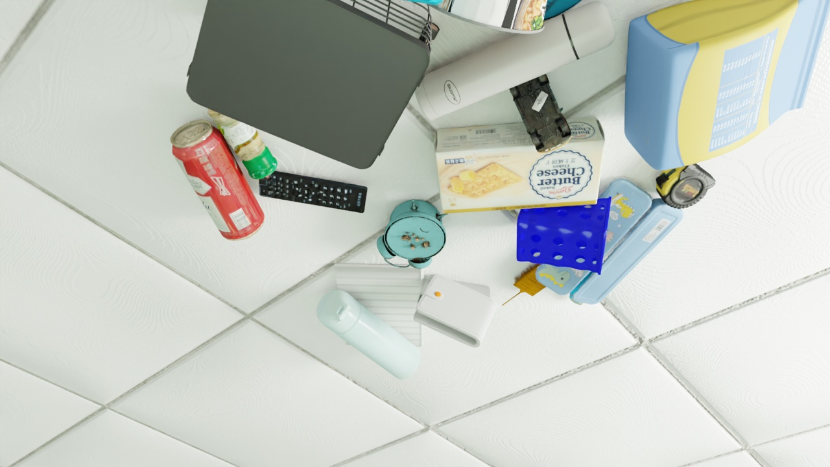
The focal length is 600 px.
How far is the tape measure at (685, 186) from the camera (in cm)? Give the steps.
Edge pixels: (655, 181), (715, 181)
True span parallel to the image plane ≈ 8.0 cm
Span in the image = 715 - 655 = 60 px
Distance = focal length * true span / span in the image = 600 * 8.0 / 60 = 80.0 cm
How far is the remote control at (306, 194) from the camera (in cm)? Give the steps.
Edge pixels: (258, 181), (365, 200)
True span parallel to the image plane ≈ 15.2 cm
Span in the image = sqrt((365 - 258)^2 + (200 - 181)^2) = 109 px
Distance = focal length * true span / span in the image = 600 * 15.2 / 109 = 83.7 cm
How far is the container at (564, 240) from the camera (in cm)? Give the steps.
Edge pixels: (516, 235), (606, 235)
True span parallel to the image plane ≈ 12.3 cm
Span in the image = 606 - 516 = 90 px
Distance = focal length * true span / span in the image = 600 * 12.3 / 90 = 82.0 cm
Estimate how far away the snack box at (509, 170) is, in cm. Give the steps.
Edge pixels: (437, 172), (601, 158)
True span parallel to the image plane ≈ 21.4 cm
Span in the image = sqrt((601 - 437)^2 + (172 - 158)^2) = 165 px
Distance = focal length * true span / span in the image = 600 * 21.4 / 165 = 77.8 cm
